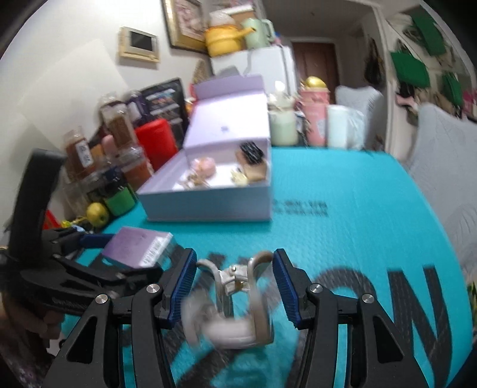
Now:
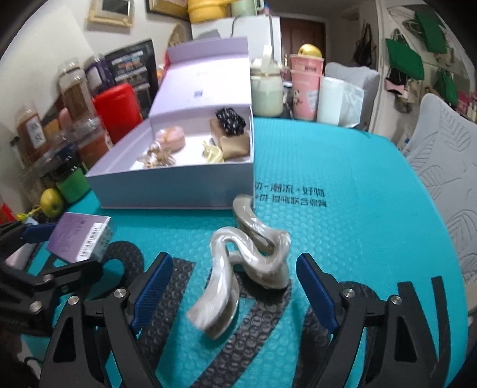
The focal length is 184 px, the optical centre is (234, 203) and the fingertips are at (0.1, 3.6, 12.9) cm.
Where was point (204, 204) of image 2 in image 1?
[233, 217]
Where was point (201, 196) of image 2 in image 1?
[230, 210]
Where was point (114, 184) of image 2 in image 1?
[160, 201]
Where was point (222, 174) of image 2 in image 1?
[246, 194]
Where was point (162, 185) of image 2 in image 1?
[201, 202]
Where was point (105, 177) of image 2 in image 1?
[152, 196]
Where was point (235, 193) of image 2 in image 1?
[256, 208]
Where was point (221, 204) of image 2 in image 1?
[245, 217]
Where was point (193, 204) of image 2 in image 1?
[224, 217]
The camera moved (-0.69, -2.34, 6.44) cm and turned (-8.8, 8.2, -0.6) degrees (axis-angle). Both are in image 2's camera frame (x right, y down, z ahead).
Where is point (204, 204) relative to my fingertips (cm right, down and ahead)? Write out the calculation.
In image 1: (233, 217)
Lens distortion: small
Without the rotation = (233, 217) rotated by (8.8, -8.2, 0.6) degrees = (206, 188)
Shift in y = 188 - 204 = -16 px
Pixels from centre = 188 - 203 = -15 px
Depth = (focal length * move down - pixels from centre * move ahead) / shift = (184 * (-2.34) - (-15) * 6.44) / (-16) = (-430.56 - (-96.6)) / (-16) = -333.96 / (-16) = 20.9 cm
Right of the camera = (x - centre x) * depth / focal length = (204 - 234) * 20.9 / 184 = -3.4 cm
Down from the camera = (y - centre y) * depth / focal length = (204 - 203) * 20.9 / 184 = 0.1 cm
Offset = (right, down, depth) - fingertips = (-3.4, 0.1, 20.9) - (0.1, 3.6, 12.9) = (-3.5, -3.5, 8.0) cm
Would closing now pinch that exact spot? no
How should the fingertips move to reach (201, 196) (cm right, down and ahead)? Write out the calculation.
In image 1: (230, 210)
Lens distortion: small
Without the rotation = (230, 210) rotated by (8.8, -8.2, 0.6) degrees = (203, 181)
Shift in y = 181 - 196 = -15 px
Pixels from centre = 181 - 203 = -22 px
Depth = (focal length * move down - pixels from centre * move ahead) / shift = (184 * (-2.34) - (-22) * 6.44) / (-15) = (-430.56 - (-141.68)) / (-15) = -288.88 / (-15) = 19.3 cm
Right of the camera = (x - centre x) * depth / focal length = (201 - 234) * 19.3 / 184 = -3.5 cm
Down from the camera = (y - centre y) * depth / focal length = (196 - 203) * 19.3 / 184 = -0.7 cm
Offset = (right, down, depth) - fingertips = (-3.5, -0.7, 19.3) - (0.1, 3.6, 12.9) = (-3.6, -4.3, 6.4) cm
Would closing now pinch that exact spot? no
